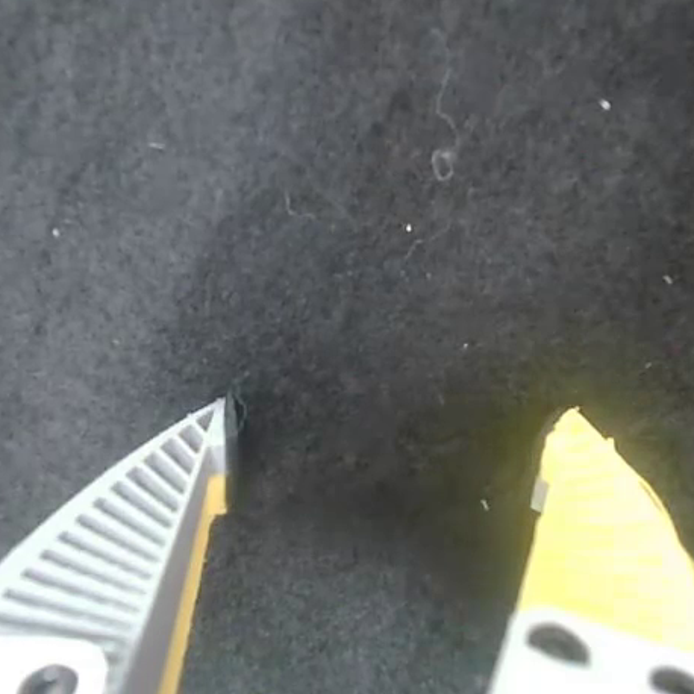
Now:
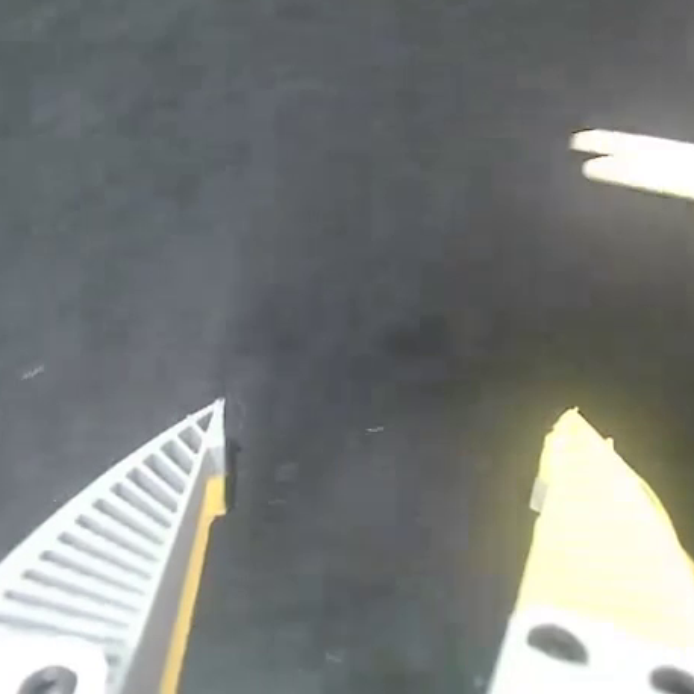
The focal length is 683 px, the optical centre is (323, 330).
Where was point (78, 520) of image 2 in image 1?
on the gripper
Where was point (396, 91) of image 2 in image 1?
out of view
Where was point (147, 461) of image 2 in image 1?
on the gripper
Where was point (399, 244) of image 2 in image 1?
out of view
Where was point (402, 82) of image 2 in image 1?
out of view
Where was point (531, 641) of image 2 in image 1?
on the gripper
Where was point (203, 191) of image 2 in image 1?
out of view
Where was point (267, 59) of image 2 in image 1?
out of view
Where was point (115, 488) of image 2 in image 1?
on the gripper
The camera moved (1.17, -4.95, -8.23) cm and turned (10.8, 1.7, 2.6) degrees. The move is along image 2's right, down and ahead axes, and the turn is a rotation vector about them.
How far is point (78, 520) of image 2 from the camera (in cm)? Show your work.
In image 1: it moves with the camera, so can't triangulate
Depth ≈ 9.8 cm
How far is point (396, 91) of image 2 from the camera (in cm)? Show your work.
In image 1: out of view, so can't triangulate
Depth ≈ 22.1 cm
